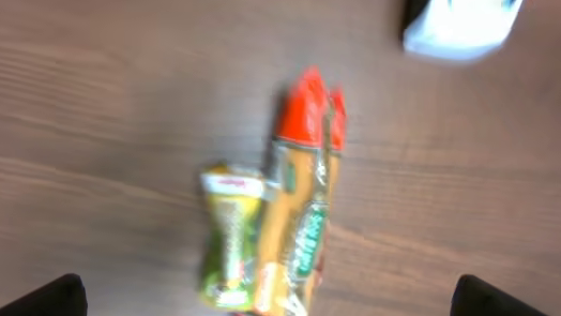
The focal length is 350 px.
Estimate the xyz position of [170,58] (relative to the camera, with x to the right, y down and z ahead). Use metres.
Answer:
(-0.113, -0.102, 0.355)

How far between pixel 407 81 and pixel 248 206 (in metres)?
0.23

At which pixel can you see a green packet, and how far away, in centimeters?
(230, 235), 31.6 centimeters

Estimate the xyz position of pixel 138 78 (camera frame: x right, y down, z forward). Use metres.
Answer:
(-0.145, -0.081, 0.349)

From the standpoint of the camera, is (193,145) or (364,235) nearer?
(193,145)

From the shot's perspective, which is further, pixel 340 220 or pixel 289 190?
pixel 340 220

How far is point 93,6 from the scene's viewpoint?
0.34 metres

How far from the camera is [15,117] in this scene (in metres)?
0.33

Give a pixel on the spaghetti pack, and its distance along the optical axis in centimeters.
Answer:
[301, 209], 33.3 centimeters

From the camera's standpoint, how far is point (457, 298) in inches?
3.49

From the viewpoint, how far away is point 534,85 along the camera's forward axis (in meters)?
0.43

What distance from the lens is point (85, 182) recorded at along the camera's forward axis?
0.34 m

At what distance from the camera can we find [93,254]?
1.127ft

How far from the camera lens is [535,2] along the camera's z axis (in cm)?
43.3

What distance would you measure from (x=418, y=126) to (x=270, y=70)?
0.18m

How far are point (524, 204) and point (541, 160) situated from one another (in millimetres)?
58

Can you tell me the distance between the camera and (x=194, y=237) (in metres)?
0.36

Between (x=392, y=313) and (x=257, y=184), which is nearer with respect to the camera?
(x=257, y=184)

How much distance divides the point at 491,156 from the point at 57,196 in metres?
0.49
